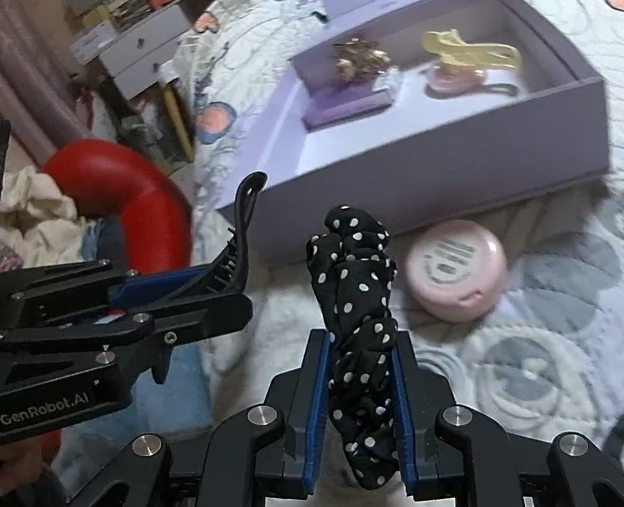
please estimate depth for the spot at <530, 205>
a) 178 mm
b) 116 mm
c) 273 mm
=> a
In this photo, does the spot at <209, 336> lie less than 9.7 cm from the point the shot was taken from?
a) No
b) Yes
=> a
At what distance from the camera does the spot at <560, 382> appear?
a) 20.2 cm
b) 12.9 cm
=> b
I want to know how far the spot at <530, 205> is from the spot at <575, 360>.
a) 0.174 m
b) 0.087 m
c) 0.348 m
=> b
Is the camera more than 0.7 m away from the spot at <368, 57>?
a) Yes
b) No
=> b
